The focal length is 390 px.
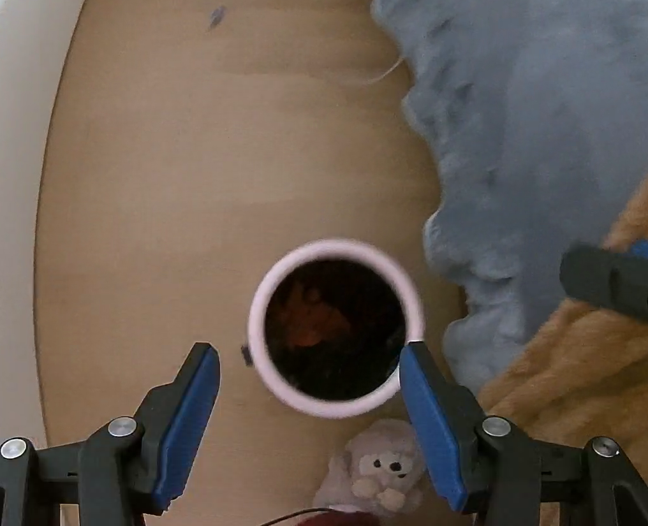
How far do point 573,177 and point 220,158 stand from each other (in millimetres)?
514

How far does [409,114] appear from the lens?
1.687 feet

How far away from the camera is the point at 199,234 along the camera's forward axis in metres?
0.57

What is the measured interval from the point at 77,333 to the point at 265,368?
36.6cm

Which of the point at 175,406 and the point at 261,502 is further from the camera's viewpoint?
the point at 261,502

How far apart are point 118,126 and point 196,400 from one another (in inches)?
25.44

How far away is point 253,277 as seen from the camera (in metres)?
0.57

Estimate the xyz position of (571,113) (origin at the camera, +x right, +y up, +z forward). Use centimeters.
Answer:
(19.6, 11.4, 24.5)

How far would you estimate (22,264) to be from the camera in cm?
47.6

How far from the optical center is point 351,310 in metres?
0.51

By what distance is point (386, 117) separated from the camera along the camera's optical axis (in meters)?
0.67

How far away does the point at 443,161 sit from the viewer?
484 mm

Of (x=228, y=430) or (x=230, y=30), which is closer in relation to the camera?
(x=228, y=430)

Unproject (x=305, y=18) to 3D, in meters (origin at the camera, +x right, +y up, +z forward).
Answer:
(-0.035, 0.506, 0.694)

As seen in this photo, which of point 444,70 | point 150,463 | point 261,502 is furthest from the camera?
point 261,502

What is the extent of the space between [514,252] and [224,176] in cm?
44.4

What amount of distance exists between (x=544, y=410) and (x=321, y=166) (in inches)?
19.51

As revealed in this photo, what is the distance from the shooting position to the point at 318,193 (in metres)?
0.62

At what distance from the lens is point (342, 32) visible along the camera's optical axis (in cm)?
70.1

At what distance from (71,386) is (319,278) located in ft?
1.37

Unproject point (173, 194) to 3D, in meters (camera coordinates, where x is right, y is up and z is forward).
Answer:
(-0.237, 0.108, 0.577)

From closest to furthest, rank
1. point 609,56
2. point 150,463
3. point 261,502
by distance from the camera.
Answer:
1. point 150,463
2. point 609,56
3. point 261,502

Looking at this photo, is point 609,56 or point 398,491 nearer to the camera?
point 609,56
